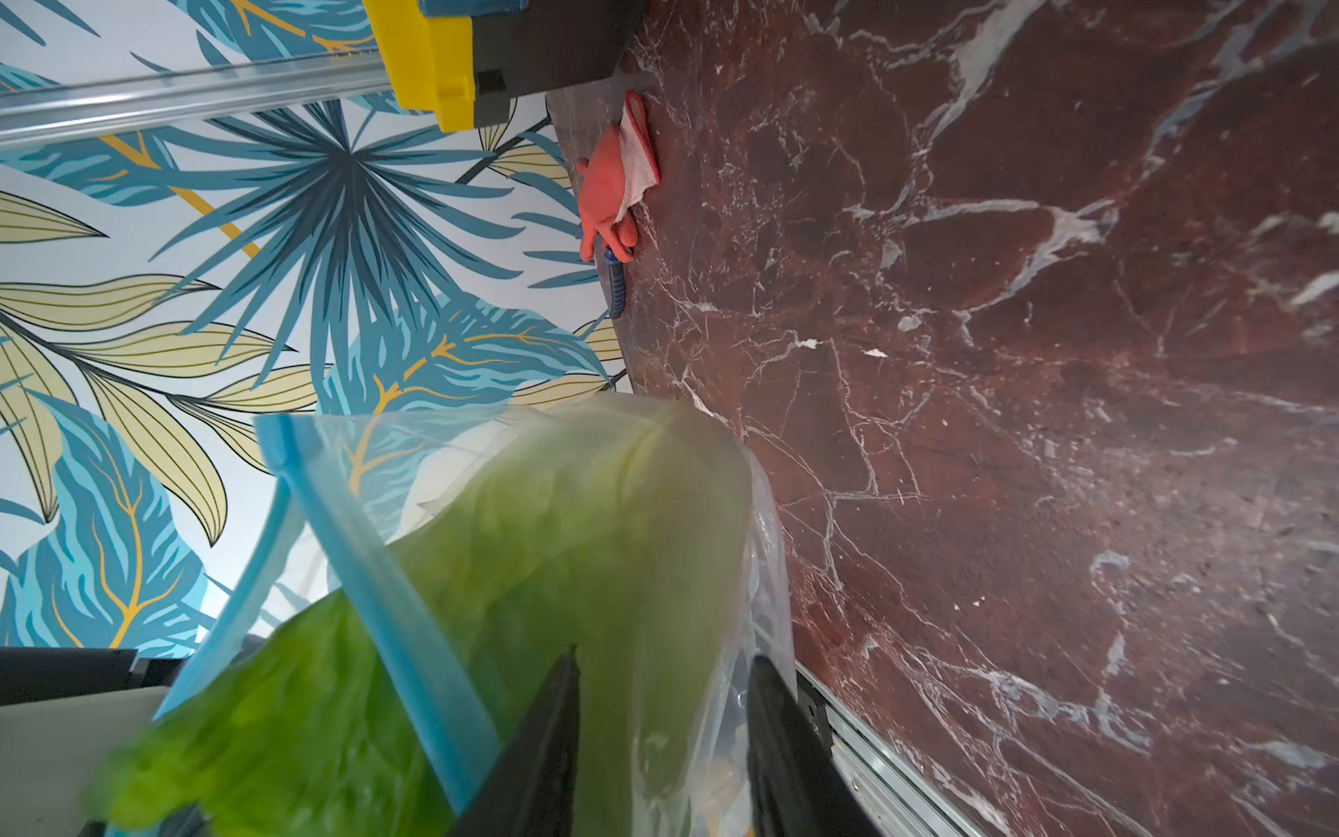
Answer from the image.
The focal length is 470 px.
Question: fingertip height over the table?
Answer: 178 mm

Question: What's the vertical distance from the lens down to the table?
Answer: 190 mm

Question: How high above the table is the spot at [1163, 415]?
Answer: 0 mm

